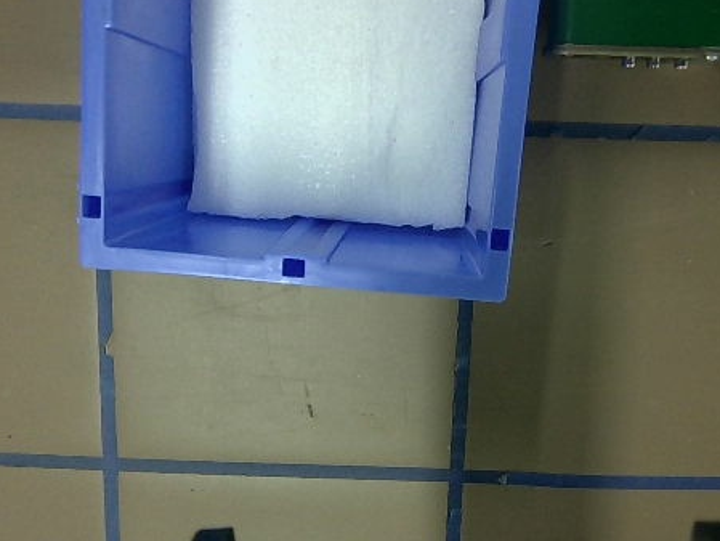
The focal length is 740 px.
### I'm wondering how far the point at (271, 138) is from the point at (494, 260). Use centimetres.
Straight line: 17.0 centimetres.

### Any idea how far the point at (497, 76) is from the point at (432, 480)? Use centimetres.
The distance is about 29.1 centimetres.

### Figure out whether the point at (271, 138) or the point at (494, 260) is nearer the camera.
The nearer one is the point at (494, 260).

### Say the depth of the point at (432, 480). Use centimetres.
51.9 centimetres or so.

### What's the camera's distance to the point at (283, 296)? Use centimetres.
The camera is 50.1 centimetres from the point at (283, 296).

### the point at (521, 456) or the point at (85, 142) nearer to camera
The point at (85, 142) is closest.

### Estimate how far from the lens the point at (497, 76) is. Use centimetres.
It's about 35.6 centimetres away.

